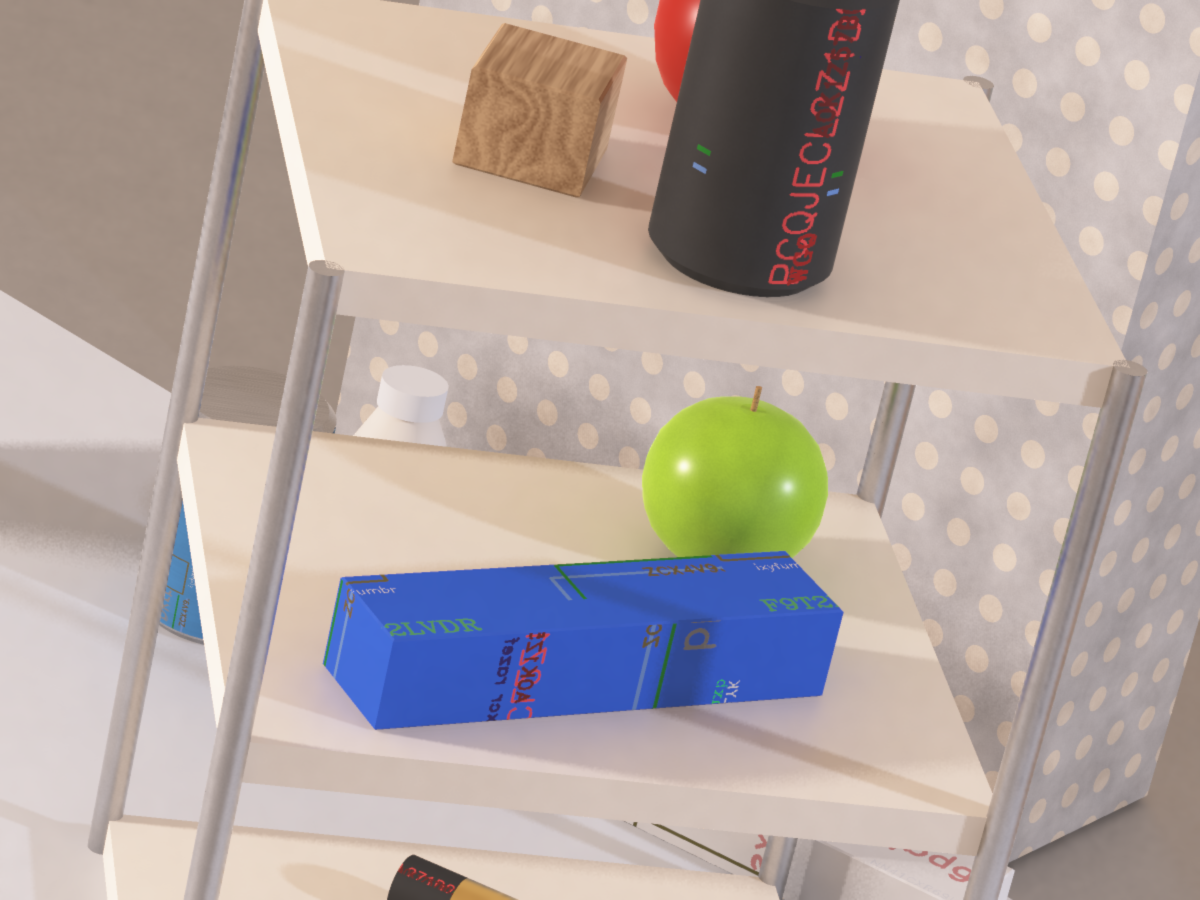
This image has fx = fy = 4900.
Question: Find the distance between the spot at pixel (101, 200) and the camera.
Answer: around 4.46 m

Question: Can you tell how far the block at (539, 110) is from the camera?
Answer: around 1.74 m

Question: In this picture, how far from the camera is the box at (579, 638)?
Answer: around 1.79 m

Question: Next, the distance between the block at (539, 110) and the box at (579, 638).
Answer: around 0.20 m

